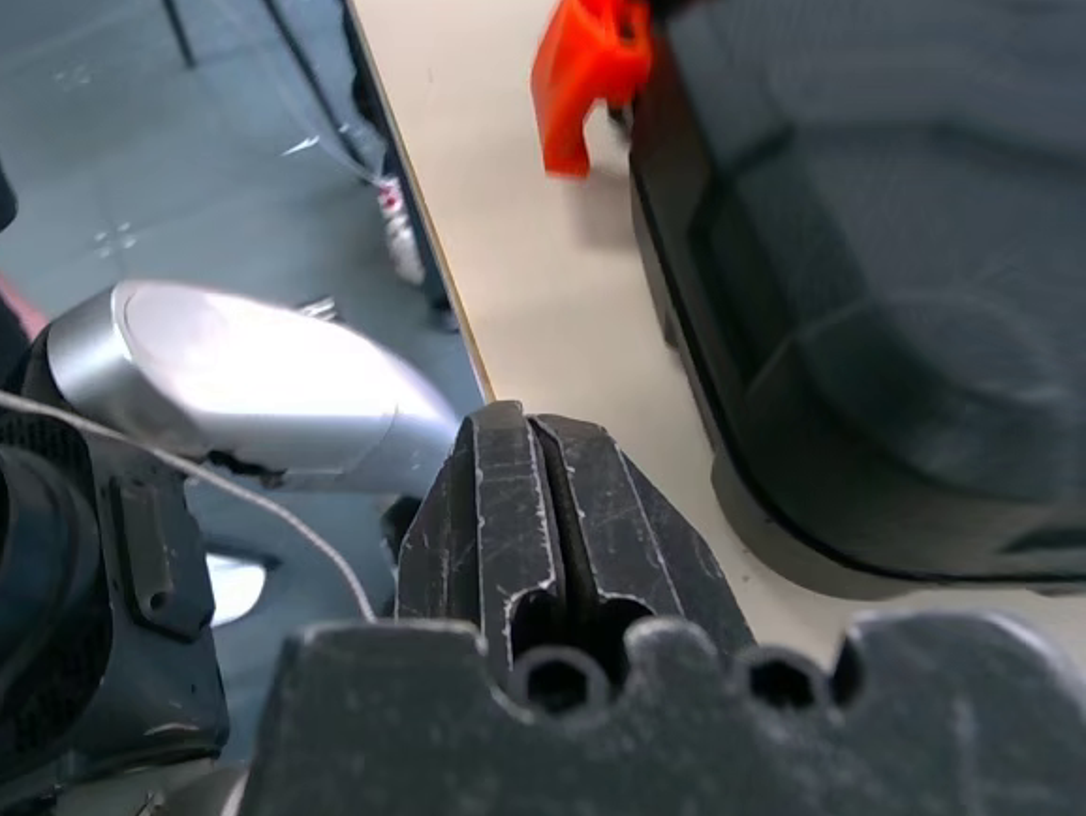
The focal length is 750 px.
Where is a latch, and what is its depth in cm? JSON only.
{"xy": [583, 66], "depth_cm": 15.9}
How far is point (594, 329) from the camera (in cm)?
18.6
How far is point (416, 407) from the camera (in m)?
0.47
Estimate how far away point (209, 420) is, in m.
0.34
